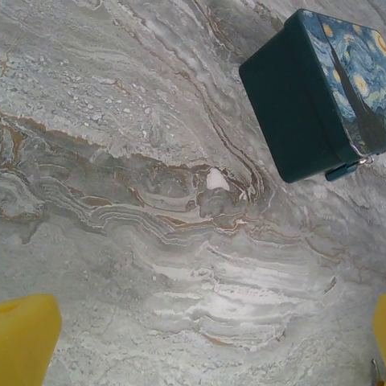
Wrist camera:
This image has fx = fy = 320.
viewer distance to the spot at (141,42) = 9.6 in
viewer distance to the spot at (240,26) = 12.7 in
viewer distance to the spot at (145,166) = 8.4 in
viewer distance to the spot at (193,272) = 8.2 in
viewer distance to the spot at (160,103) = 9.2 in
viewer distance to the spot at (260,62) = 10.9 in
